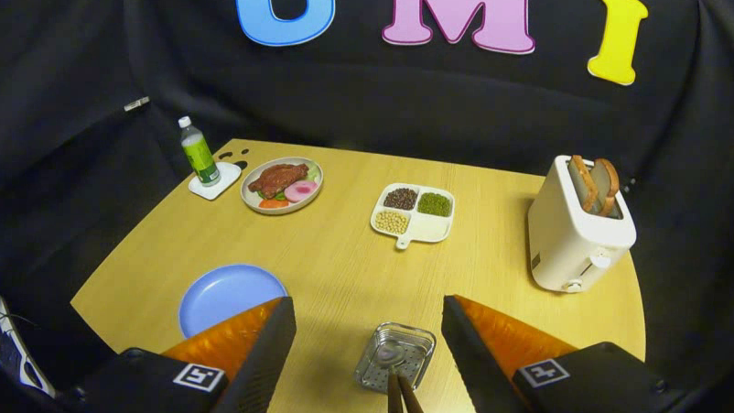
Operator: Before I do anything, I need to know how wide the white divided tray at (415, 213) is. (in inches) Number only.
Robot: 6.4
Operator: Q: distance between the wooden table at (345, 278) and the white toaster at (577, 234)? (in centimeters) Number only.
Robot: 37.2
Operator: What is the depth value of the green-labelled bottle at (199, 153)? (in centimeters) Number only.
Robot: 67.4
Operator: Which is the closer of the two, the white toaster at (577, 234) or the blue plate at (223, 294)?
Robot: white toaster
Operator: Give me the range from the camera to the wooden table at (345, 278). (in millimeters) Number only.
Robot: 488
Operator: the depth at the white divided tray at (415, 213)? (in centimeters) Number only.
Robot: 59.4
